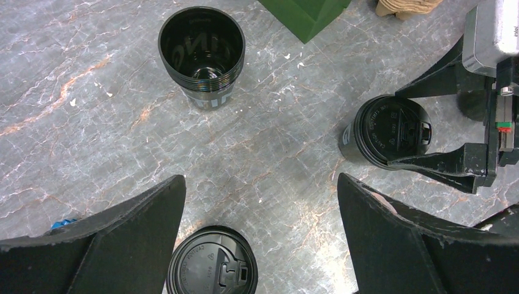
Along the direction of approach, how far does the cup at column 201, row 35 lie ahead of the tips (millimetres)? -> 225 millimetres more.
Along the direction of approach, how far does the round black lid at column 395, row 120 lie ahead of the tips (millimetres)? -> 135 millimetres more.
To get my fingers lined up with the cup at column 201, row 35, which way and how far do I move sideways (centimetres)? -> Roughly 7.2 centimetres left for the cup at column 201, row 35.
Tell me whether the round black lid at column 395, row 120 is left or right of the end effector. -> Right, as far as I can tell.
